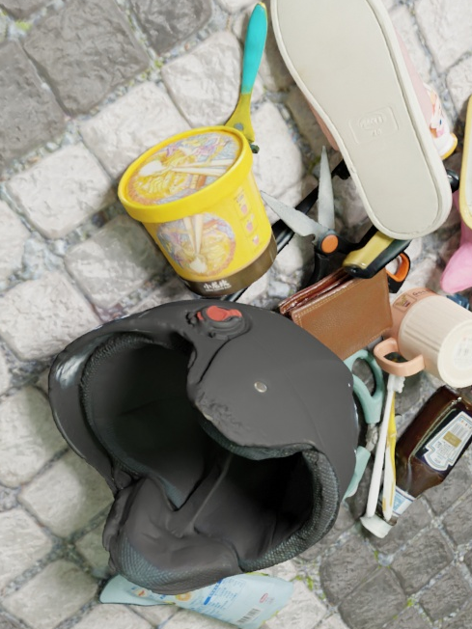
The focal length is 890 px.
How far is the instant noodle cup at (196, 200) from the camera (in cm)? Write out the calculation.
Edges: (156, 144), (262, 276)
True size across the view ≈ 15.0 cm
Size in pixels = √((262 - 156)² + (276 - 144)²) = 169 px
Depth = focal length × true size / size in pixels = 890 × 15.0 / 169 = 79.0 cm
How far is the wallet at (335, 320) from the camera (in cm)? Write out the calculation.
Edges: (279, 310), (390, 310)
True size across the view ≈ 11.4 cm
Size in pixels = 390 - 279 = 111 px
Depth = focal length × true size / size in pixels = 890 × 11.4 / 111 = 91.4 cm
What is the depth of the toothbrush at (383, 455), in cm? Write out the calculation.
Edges: (396, 375), (383, 519)
True size across the view ≈ 16.4 cm
Size in pixels = √((396 - 383)² + (519 - 375)²) = 145 px
Depth = focal length × true size / size in pixels = 890 × 16.4 / 145 = 100.7 cm
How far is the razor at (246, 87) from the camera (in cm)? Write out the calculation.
Edges: (263, 2), (251, 149)
True size across the view ≈ 13.3 cm
Size in pixels = √((263 - 251)² + (149 - 2)²) = 147 px
Depth = focal length × true size / size in pixels = 890 × 13.3 / 147 = 80.5 cm
